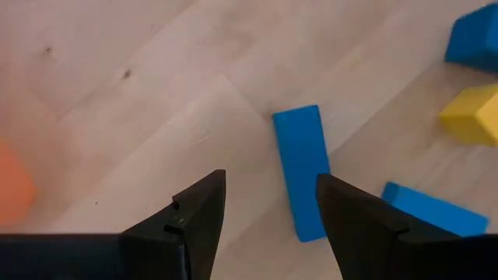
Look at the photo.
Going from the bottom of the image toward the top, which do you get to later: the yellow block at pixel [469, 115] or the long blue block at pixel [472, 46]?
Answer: the long blue block
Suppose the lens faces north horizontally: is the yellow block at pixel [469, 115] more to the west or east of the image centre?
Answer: east
